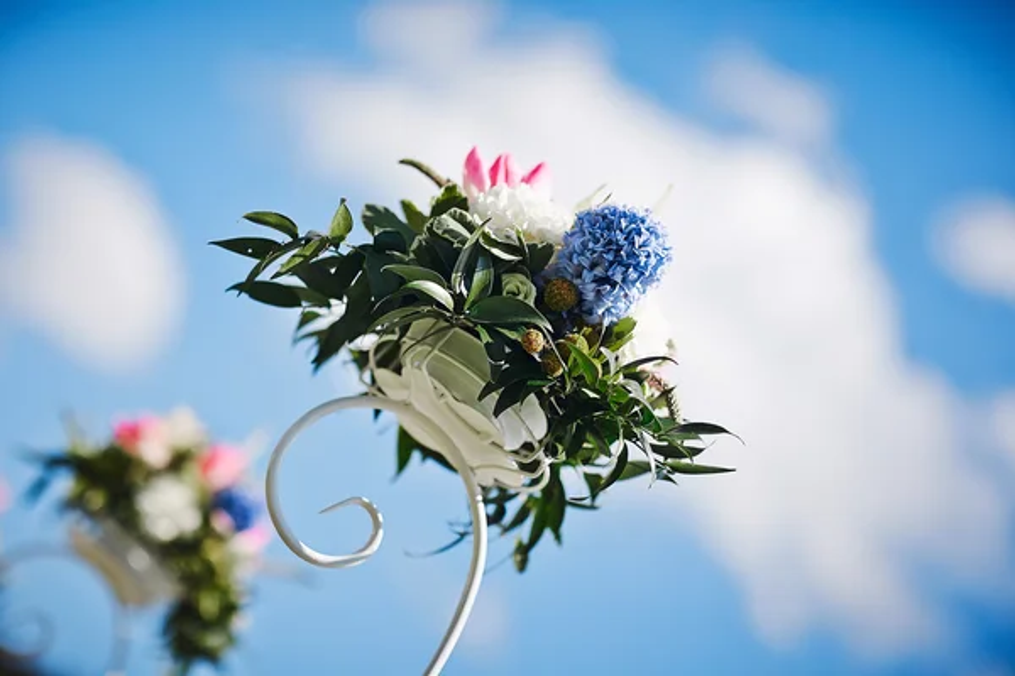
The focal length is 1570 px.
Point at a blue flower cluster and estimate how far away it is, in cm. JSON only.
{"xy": [613, 259], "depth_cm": 107.6}
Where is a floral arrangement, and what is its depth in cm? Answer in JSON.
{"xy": [496, 332], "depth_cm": 106.5}
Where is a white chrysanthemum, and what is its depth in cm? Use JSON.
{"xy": [523, 213], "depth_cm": 113.1}
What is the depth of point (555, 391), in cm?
108.4
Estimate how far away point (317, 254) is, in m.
1.102
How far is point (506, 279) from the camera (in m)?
1.088
